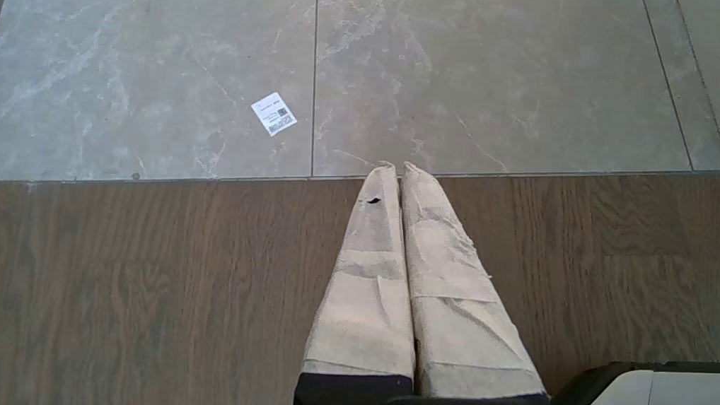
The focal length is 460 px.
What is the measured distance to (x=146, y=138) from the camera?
2.516 feet

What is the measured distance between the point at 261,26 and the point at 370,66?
22.1cm

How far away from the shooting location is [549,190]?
740mm

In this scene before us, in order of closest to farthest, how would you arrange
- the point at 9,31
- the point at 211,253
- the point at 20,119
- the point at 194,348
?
1. the point at 194,348
2. the point at 211,253
3. the point at 20,119
4. the point at 9,31

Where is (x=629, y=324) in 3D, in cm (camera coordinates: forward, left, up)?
(67.0, -39.0, -17.8)

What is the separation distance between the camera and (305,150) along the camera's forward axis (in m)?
0.762

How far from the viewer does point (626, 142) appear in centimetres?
76.9

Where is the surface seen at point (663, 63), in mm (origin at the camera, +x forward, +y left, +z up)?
(823, -540, 249)

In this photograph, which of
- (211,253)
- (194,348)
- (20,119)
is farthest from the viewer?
(20,119)

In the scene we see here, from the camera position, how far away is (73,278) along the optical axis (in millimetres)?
685

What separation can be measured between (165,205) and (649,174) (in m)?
0.784

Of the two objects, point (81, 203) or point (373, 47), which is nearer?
point (81, 203)

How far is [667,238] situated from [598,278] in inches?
5.24

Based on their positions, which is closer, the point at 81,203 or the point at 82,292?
the point at 82,292

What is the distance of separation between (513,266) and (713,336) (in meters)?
0.296

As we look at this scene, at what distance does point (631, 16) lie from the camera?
86.0 cm

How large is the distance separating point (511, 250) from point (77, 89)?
2.581 feet

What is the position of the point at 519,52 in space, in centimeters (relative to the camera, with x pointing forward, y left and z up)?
(83.2, -28.6, 27.1)

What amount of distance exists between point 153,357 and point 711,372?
65.6 centimetres

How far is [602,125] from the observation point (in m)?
0.781

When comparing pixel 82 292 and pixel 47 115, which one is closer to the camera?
pixel 82 292

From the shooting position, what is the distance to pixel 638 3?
872mm

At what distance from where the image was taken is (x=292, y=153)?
76.1 centimetres
